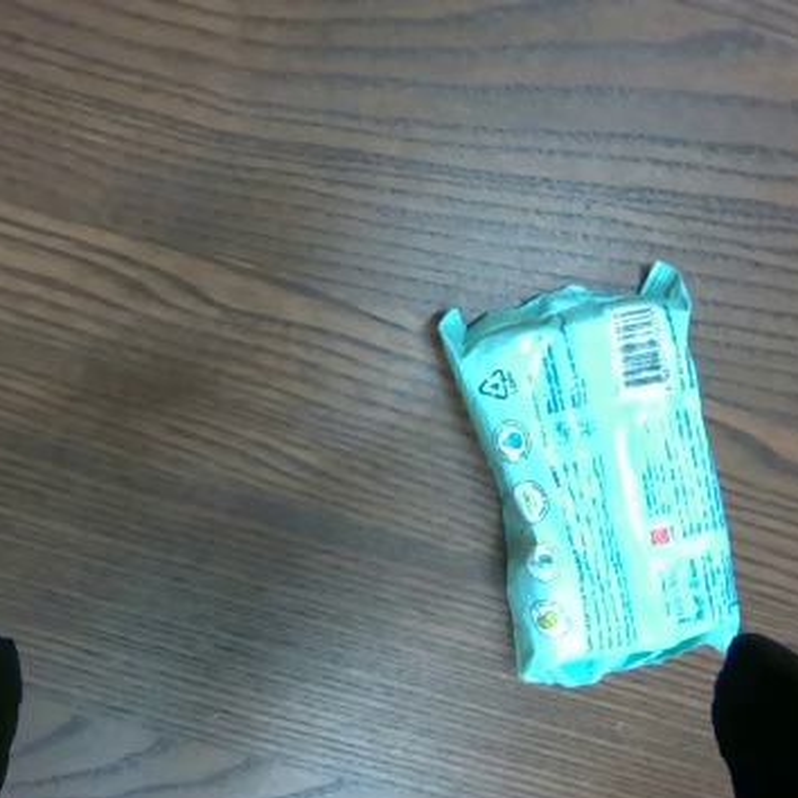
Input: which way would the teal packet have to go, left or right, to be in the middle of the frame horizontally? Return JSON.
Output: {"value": "left"}
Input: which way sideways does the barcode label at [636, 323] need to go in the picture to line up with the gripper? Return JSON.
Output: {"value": "left"}
